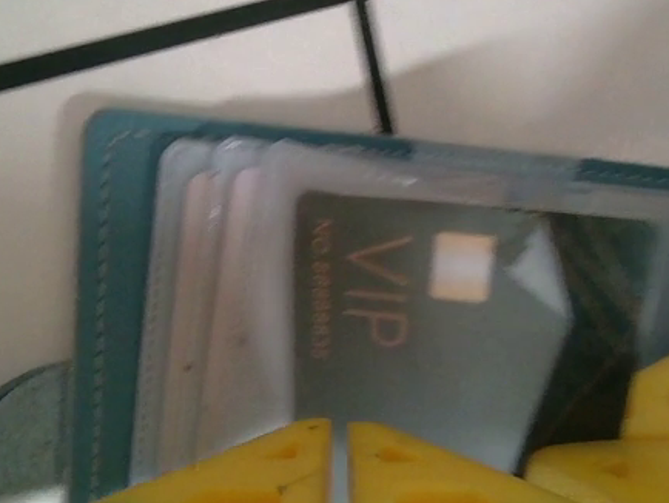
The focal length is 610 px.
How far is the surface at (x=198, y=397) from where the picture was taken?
10.1 centimeters
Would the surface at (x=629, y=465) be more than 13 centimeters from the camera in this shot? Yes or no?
no
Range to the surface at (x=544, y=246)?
10.0 centimeters
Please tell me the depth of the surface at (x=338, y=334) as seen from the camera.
9.4 centimeters
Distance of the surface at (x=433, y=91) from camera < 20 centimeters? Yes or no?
yes
